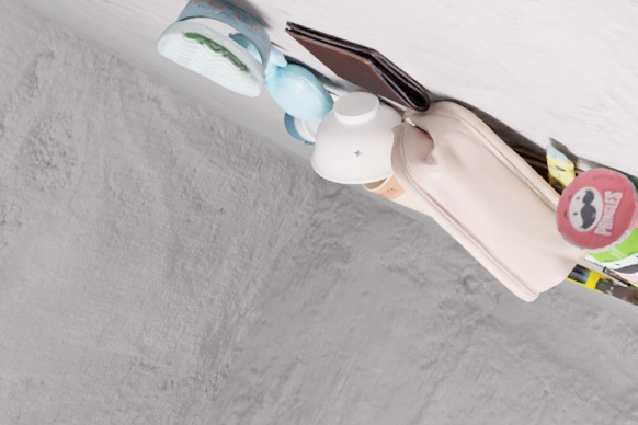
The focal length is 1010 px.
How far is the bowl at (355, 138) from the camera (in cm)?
109.0
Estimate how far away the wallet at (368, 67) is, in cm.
90.5
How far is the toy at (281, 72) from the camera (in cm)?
115.6
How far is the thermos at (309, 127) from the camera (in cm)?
135.9
